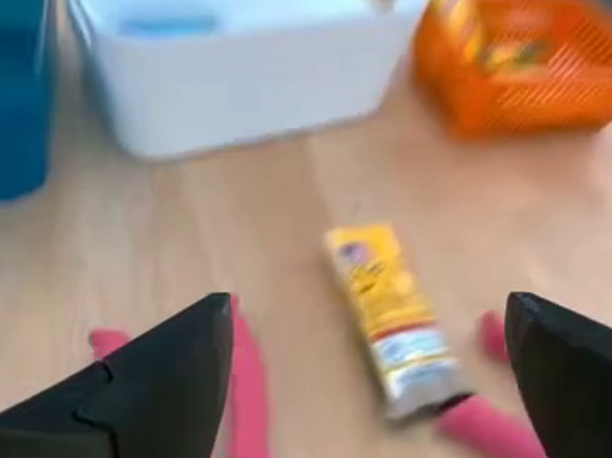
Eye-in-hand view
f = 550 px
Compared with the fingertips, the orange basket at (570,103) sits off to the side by 16 cm to the right.
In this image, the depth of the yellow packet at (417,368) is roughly 23 cm.
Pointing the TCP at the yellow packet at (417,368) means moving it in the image down.
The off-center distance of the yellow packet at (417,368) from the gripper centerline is 3 cm to the right.
